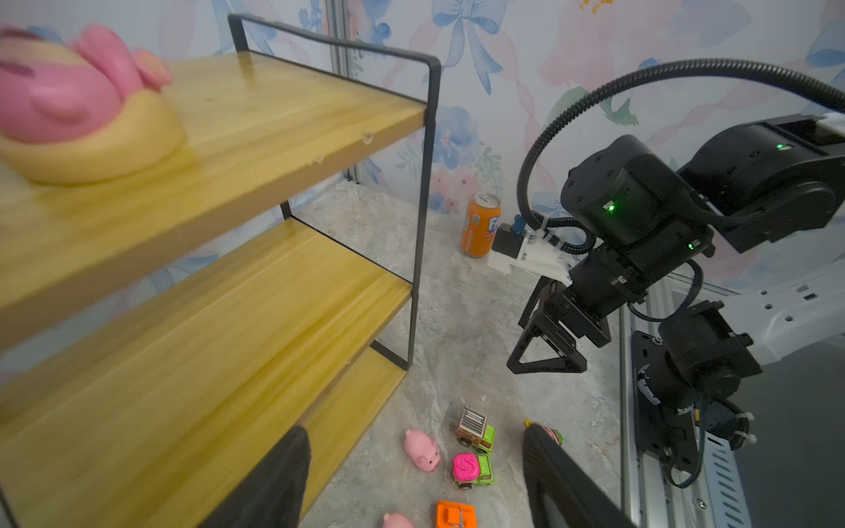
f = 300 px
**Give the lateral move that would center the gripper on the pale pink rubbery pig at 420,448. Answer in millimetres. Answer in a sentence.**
Centering the tool tip on the pale pink rubbery pig at 420,448 calls for a sideways translation of 9 mm to the right.

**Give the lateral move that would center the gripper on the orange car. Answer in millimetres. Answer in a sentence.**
Centering the tool tip on the orange car calls for a sideways translation of 39 mm to the right.

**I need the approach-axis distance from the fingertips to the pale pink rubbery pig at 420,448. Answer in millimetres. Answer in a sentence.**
Along the tool axis, the pale pink rubbery pig at 420,448 sits beyond the tool tip by 164 mm.

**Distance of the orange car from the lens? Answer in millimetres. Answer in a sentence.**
The range from the camera to the orange car is 309 mm.

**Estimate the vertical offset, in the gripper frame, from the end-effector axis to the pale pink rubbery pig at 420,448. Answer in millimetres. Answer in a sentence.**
In the wrist camera image, the vertical offset of the pale pink rubbery pig at 420,448 from the gripper's pointing line is 246 mm down.

